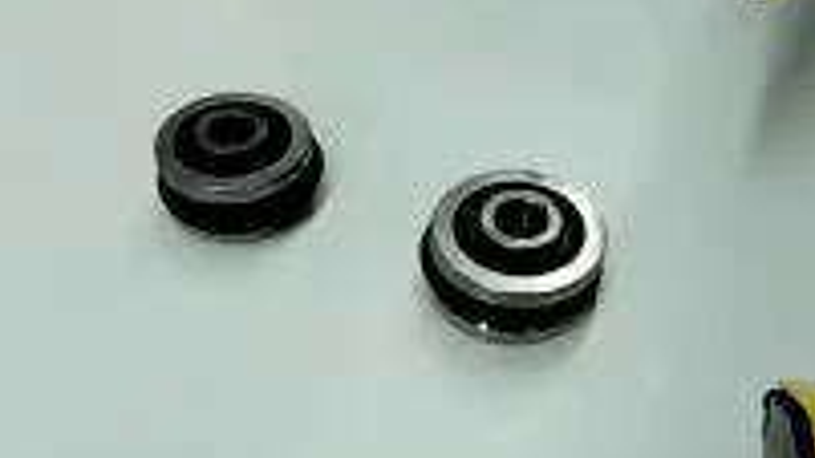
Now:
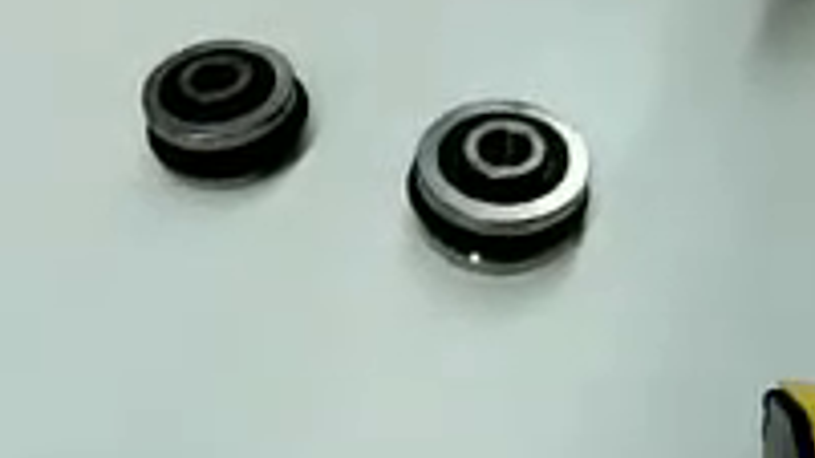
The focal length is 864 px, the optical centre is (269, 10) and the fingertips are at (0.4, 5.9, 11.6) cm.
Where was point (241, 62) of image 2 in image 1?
[257, 117]
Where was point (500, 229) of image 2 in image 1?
[513, 300]
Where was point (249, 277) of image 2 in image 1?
[259, 330]
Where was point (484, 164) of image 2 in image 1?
[499, 234]
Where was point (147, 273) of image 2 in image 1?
[155, 319]
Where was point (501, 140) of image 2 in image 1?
[517, 210]
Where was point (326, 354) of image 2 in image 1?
[331, 415]
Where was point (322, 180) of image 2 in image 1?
[334, 239]
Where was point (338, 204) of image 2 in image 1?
[350, 265]
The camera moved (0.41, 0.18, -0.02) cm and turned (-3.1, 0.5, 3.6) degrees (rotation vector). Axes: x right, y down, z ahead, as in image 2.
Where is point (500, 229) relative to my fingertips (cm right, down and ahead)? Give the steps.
In image 1: (513, 300)
Lens distortion: too large to triangulate
Estimated depth: about 17.9 cm
Right of the camera: about 5.0 cm
Down from the camera: about 4.8 cm
From the fingertips = (right, down, depth) - fingertips = (5.0, 4.8, 17.9) - (0.4, 5.9, 11.6) = (4.6, -1.1, 6.3) cm
Is that point where the fingertips would close? no
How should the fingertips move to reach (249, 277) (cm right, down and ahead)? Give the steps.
In image 1: (259, 330)
Lens distortion: too large to triangulate
Estimated depth: about 19.6 cm
Right of the camera: about -0.5 cm
Down from the camera: about 6.3 cm
From the fingertips = (right, down, depth) - fingertips = (-0.5, 6.3, 19.6) - (0.4, 5.9, 11.6) = (-0.9, 0.4, 8.0) cm
Is that point where the fingertips would close? no
